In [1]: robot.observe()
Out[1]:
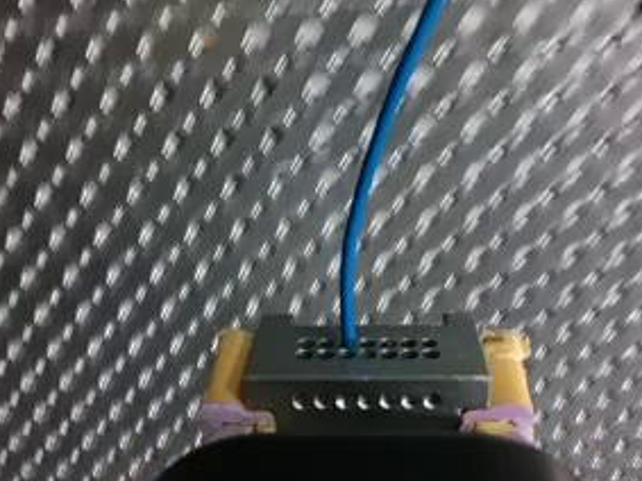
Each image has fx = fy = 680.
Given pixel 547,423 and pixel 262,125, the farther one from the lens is pixel 547,423.
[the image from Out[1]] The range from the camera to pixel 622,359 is 0.306 metres.
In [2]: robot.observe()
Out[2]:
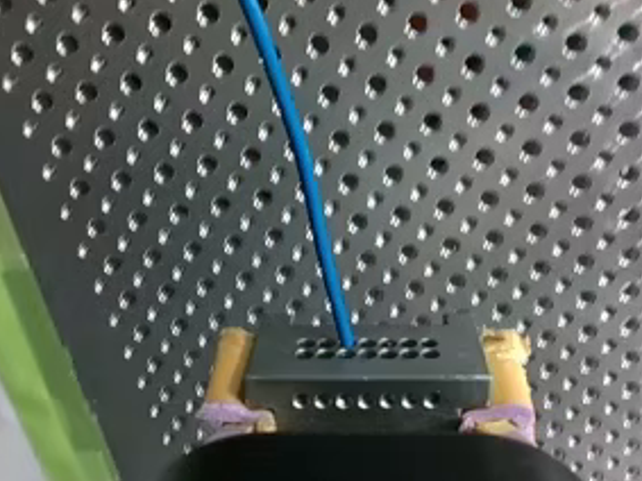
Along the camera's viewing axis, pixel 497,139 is 0.289 metres out.
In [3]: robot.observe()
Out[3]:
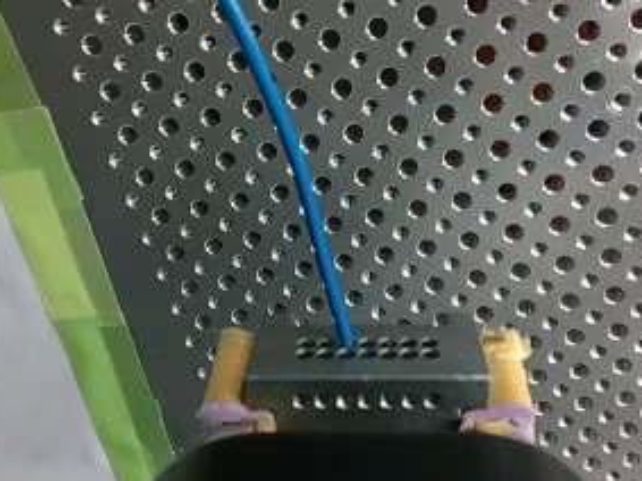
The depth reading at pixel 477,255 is 0.312 metres.
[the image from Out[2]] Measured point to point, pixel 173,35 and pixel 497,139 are 0.140 metres apart.
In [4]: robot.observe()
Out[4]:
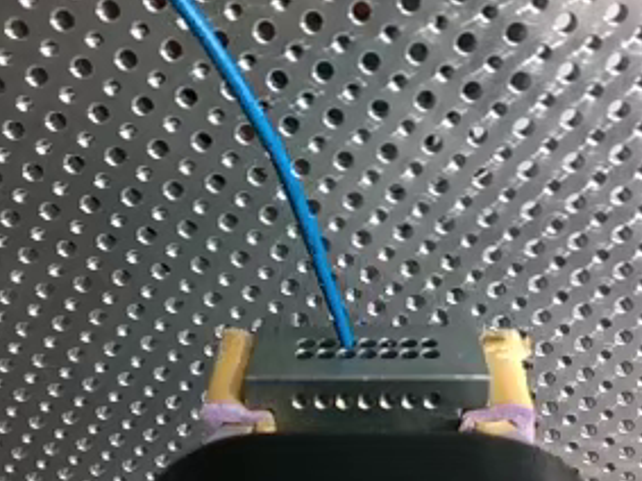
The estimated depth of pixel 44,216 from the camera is 0.331 metres.
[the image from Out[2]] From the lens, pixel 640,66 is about 0.271 metres away.
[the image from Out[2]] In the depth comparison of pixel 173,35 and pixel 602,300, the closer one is pixel 173,35.
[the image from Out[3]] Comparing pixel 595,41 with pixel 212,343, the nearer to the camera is pixel 595,41.
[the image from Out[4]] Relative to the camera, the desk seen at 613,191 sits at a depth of 0.308 metres.
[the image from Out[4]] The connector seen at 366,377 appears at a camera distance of 0.110 metres.
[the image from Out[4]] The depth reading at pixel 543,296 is 0.332 metres.
